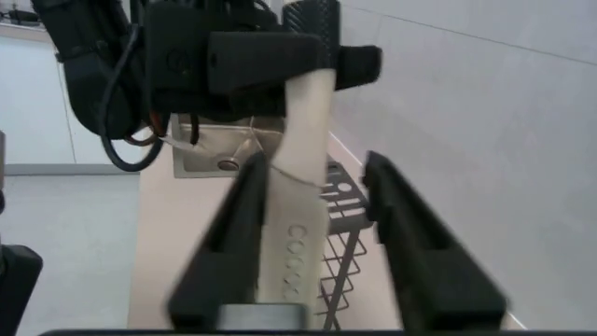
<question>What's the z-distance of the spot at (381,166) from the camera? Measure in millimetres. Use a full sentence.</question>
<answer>Seen from the camera, the spot at (381,166) lies at a depth of 114 mm.</answer>
